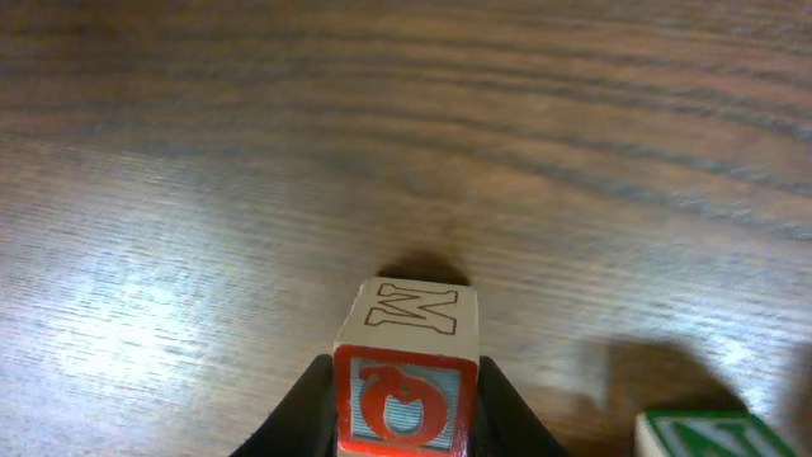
> Is the separation between the green-topped block at column 678, row 433 and the tool tip below 5.9 in? Return a boolean.
True
